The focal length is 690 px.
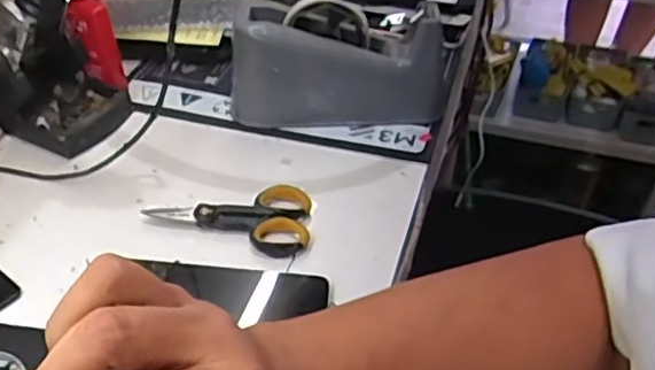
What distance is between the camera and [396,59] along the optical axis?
666 mm

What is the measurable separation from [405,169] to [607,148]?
103.7cm

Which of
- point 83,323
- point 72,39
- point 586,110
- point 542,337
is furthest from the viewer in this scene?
point 586,110

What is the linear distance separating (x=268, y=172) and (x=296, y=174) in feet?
0.085

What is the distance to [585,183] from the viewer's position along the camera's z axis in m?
1.548

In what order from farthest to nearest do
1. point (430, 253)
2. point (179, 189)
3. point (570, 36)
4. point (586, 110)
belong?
point (570, 36) > point (586, 110) > point (430, 253) > point (179, 189)

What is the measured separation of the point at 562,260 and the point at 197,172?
1.105 ft

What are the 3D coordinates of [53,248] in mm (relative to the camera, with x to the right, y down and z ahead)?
(-226, 52, 543)

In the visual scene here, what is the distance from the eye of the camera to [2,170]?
0.617m

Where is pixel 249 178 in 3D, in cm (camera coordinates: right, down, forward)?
(-7.2, -0.5, 62.2)

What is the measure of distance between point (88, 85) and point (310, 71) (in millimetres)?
231

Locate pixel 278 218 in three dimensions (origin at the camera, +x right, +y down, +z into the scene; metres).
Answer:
(-0.042, 0.028, 0.562)

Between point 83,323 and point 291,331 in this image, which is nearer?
point 83,323

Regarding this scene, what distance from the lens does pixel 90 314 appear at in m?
0.233

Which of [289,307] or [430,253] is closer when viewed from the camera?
[289,307]

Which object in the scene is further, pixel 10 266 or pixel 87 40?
pixel 87 40

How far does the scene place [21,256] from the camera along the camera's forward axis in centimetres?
53.1

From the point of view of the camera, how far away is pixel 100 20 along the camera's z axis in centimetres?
67.7

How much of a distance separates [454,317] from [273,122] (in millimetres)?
352

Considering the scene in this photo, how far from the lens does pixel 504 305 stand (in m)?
0.391

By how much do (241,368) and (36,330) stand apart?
0.294m

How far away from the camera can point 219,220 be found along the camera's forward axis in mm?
564

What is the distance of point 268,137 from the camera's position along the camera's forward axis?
67.9 cm
